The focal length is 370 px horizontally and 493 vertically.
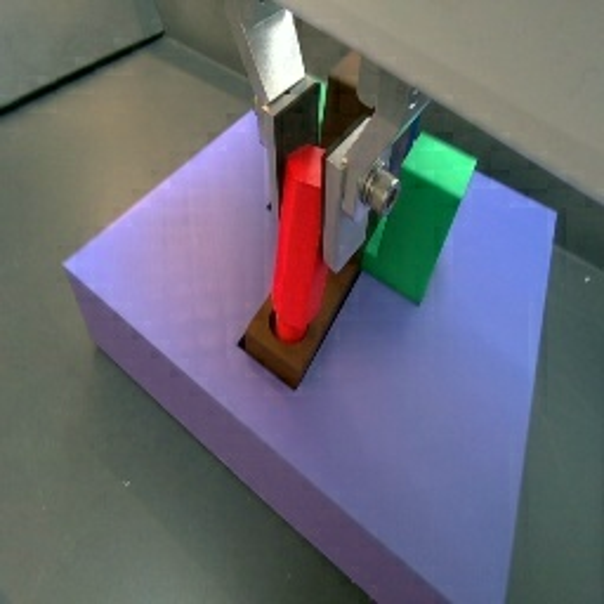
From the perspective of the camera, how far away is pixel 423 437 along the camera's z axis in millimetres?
164

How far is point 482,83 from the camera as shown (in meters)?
0.064

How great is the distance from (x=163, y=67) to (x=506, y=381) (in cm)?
42.9

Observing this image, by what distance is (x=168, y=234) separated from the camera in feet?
0.697

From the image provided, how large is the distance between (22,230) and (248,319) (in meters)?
0.208

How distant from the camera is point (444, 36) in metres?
0.066

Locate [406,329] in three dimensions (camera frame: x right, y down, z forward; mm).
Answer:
(59, 11, 195)

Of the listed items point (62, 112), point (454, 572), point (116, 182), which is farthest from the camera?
point (62, 112)

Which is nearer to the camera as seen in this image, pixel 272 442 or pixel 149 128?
pixel 272 442

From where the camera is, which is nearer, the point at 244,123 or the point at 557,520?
the point at 557,520

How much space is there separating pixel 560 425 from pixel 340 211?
0.697ft

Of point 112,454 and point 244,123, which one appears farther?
point 244,123

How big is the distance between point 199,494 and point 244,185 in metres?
0.144

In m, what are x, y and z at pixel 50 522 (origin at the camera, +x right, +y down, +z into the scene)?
(-0.121, 0.082, 0.179)

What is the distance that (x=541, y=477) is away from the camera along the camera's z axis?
8.64 inches

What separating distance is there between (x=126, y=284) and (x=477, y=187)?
24.4cm

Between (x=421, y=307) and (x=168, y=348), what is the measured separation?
0.134m

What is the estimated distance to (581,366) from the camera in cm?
26.7

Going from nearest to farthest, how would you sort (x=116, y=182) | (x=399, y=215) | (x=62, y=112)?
(x=399, y=215)
(x=116, y=182)
(x=62, y=112)

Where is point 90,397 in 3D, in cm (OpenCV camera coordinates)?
(-12.0, 4.2, 21.5)

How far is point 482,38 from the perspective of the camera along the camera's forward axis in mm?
62

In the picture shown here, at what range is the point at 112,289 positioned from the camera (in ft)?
0.616

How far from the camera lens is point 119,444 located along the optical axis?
20.2cm
